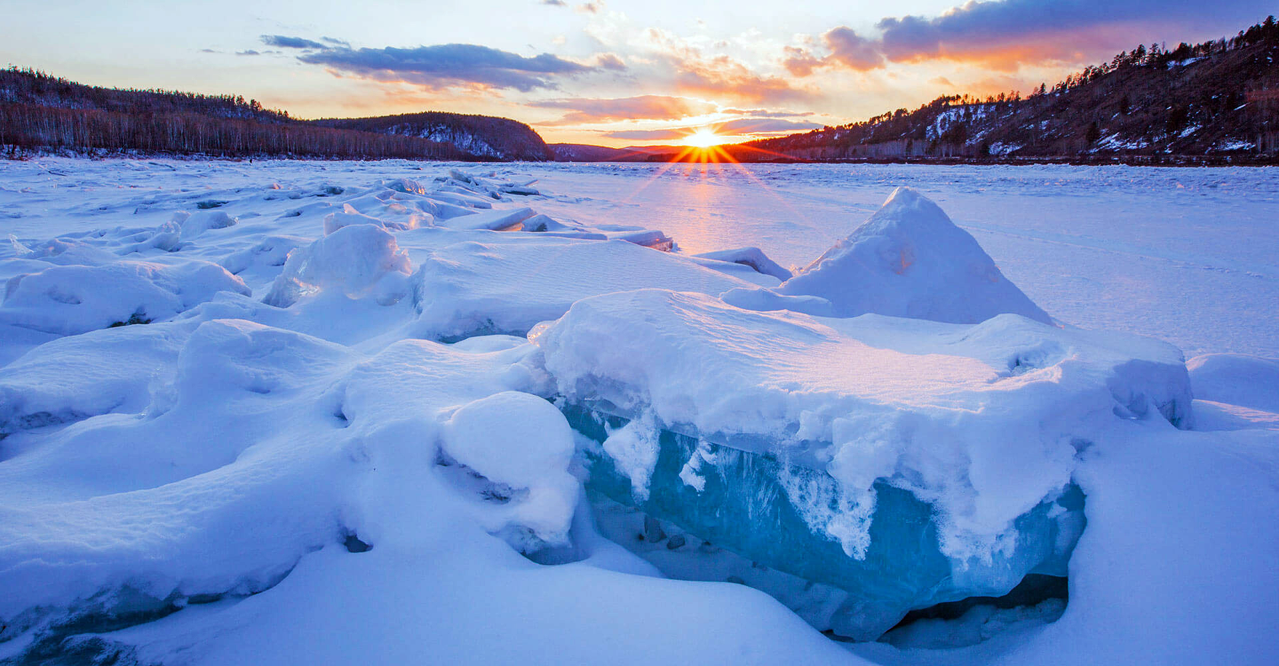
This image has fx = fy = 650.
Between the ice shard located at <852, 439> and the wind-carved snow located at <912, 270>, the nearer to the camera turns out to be the ice shard.
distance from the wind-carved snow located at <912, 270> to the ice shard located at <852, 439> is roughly 127.4 centimeters
